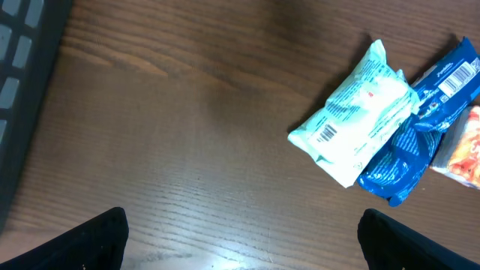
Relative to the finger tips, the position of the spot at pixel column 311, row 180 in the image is higher.
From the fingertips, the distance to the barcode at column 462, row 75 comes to 27.8 cm.
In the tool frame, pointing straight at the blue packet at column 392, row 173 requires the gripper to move down.
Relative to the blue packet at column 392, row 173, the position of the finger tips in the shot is lower.
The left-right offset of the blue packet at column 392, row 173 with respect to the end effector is 15.2 cm to the right.
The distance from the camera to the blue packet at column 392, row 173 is 24.3 cm.
